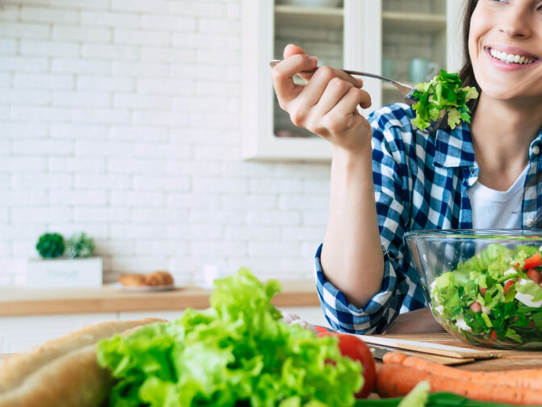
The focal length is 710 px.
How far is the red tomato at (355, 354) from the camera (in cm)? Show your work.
Edge pixels: (318, 326), (362, 398)
True span parallel to the image plane ≈ 9.1 cm
Span in the image = sqrt((362 - 318)^2 + (398 - 326)^2) = 84 px
Distance = focal length * true span / span in the image = 710 * 9.1 / 84 = 76.9 cm
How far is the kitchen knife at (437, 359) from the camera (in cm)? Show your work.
Edge pixels: (372, 352), (473, 359)
True span parallel to the image plane ≈ 13.1 cm
Span in the image = sqrt((473 - 372)^2 + (359 - 352)^2) = 101 px
Distance = focal length * true span / span in the image = 710 * 13.1 / 101 = 92.1 cm
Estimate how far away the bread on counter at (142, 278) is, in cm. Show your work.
Edge pixels: (118, 280), (173, 277)
True span parallel to the image plane ≈ 20.7 cm
Span in the image = sqrt((173 - 118)^2 + (280 - 277)^2) = 55 px
Distance = focal length * true span / span in the image = 710 * 20.7 / 55 = 267.2 cm
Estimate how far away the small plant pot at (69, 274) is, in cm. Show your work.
Edge pixels: (26, 274), (103, 272)
True span parallel to the image plane ≈ 30.3 cm
Span in the image = sqrt((103 - 26)^2 + (274 - 272)^2) = 77 px
Distance = focal length * true span / span in the image = 710 * 30.3 / 77 = 279.4 cm
